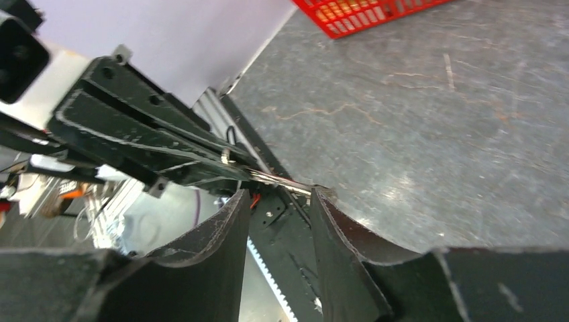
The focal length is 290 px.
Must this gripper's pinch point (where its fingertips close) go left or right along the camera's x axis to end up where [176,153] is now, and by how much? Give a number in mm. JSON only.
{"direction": "left", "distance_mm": 69}

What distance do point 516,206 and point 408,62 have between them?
0.896 feet

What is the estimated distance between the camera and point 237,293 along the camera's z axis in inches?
4.10

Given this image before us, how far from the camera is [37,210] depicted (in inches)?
43.29

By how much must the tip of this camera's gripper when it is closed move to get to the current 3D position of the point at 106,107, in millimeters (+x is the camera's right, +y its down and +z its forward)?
(-112, -52, 35)

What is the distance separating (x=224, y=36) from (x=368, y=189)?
1.619 feet

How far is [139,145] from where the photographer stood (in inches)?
7.43

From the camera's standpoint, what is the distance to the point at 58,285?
32 millimetres

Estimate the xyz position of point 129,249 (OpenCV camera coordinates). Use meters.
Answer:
(-0.412, 0.234, 0.768)

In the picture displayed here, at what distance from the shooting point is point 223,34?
68.3 centimetres

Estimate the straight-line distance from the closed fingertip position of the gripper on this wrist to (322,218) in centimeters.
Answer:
4.5

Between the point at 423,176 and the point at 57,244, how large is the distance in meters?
3.301

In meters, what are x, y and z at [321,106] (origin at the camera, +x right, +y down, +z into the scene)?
(0.073, -0.108, 0.563)

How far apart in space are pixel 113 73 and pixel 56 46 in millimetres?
39

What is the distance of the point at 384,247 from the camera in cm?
7.5

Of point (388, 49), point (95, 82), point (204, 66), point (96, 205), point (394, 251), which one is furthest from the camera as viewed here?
point (96, 205)

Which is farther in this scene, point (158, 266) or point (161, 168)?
point (161, 168)

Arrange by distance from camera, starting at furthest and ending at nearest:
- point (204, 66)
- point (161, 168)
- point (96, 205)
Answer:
point (96, 205)
point (204, 66)
point (161, 168)

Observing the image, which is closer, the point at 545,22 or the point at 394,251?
the point at 394,251

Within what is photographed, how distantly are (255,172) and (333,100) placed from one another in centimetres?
38.9

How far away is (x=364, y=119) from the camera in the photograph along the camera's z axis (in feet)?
1.667

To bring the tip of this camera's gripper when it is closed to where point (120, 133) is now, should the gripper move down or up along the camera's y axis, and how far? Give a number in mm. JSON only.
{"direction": "up", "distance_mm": 36}

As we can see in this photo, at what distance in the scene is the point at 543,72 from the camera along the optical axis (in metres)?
0.387

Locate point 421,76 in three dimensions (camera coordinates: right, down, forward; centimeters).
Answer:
(22.7, -14.0, 47.4)

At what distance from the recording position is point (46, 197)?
1.054 meters

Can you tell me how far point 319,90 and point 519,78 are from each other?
0.314 m

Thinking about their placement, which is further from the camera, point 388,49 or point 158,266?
point 388,49
